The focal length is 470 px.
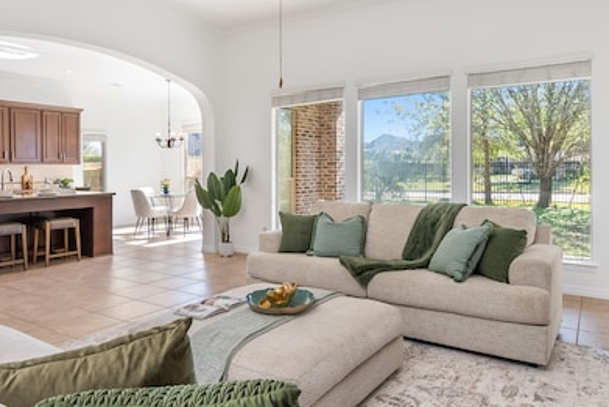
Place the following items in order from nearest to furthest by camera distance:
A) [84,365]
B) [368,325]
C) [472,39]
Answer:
[84,365]
[368,325]
[472,39]

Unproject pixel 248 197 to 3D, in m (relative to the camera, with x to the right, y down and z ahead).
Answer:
(-0.80, -0.11, 6.68)

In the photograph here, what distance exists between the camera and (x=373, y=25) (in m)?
5.53

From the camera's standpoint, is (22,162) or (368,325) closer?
(368,325)

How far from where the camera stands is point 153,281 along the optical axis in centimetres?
520

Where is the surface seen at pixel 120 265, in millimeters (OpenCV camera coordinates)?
(-2345, 776, 6021)

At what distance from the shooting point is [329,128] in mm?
6583

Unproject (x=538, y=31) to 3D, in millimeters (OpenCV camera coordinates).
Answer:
(2312, -1707, 4577)

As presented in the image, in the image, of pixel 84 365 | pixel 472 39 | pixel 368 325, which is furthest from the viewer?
pixel 472 39

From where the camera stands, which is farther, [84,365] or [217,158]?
[217,158]

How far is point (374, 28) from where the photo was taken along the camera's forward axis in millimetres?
5519

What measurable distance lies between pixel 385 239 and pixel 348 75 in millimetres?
2529

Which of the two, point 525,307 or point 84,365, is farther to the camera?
point 525,307

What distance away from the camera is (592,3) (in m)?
4.31

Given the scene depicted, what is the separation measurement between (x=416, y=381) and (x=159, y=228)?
26.6 feet

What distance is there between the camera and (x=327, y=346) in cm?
219

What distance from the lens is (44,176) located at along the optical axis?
29.5 feet

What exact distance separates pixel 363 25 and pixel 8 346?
4.93m

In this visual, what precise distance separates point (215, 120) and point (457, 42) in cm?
346

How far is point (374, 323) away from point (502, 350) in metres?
1.03

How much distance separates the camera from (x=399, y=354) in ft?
9.34

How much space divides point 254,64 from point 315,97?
3.71ft

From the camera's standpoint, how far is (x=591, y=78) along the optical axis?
4.39m
